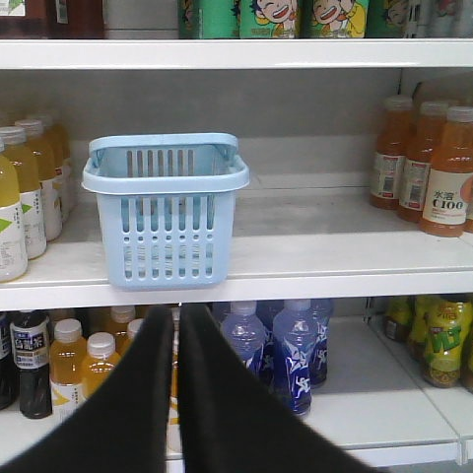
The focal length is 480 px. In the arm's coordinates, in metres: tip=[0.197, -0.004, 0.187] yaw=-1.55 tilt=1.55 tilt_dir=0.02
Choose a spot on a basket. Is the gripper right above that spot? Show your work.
Basket: at (165, 187)
Where the gripper would land: (174, 431)
Error right in the image ≈ -0.003 m
Error up in the image ≈ 0.411 m
Image right, in the arm's axes = (cos(yaw), sin(yaw)) = (cos(-1.55), sin(-1.55)) = (0.021, -1.000)
Image up, in the arm's axes = (-sin(yaw), cos(yaw)) = (1.000, 0.021)
Move = error right × image right + error up × image up = -0.003 × (0.021, -1.000) + 0.411 × (1.000, 0.021) = (0.411, 0.012) m
Target = tip + move = (0.197, -0.004) + (0.411, 0.012) = (0.608, 0.008) m
Distance to move = √(0.411² + 0.012²) = 0.411 m
Lined up (within 0.02 m)? 0.411 ≥ 0.02, so no
